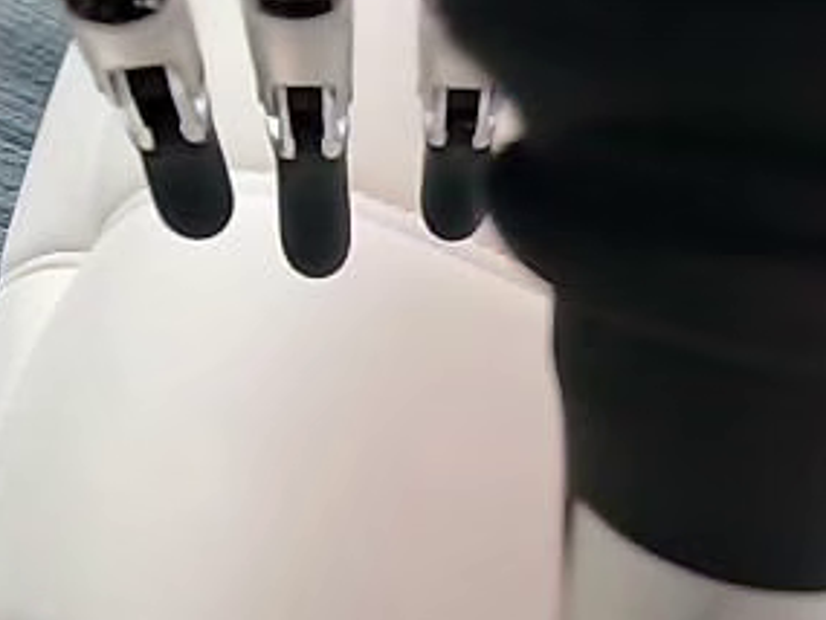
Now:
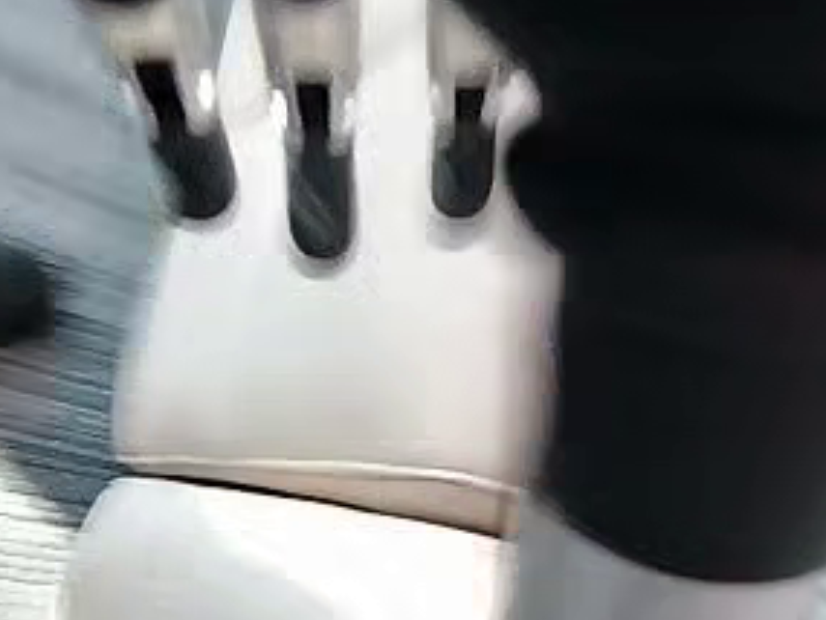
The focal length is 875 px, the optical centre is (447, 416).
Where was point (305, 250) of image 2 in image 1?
moved
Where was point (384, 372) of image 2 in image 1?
out of view
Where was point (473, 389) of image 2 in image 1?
out of view
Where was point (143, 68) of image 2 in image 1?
on the gripper
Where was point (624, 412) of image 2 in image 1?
on the gripper
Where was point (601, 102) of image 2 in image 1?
on the gripper
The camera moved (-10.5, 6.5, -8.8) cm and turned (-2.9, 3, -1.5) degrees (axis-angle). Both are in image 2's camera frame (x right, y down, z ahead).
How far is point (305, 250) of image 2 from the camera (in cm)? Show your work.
Same point in image 1: it moved, so can't triangulate
Depth ≈ 18.1 cm
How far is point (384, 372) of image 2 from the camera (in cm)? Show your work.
Same point in image 1: out of view, so can't triangulate
Depth ≈ 34.4 cm
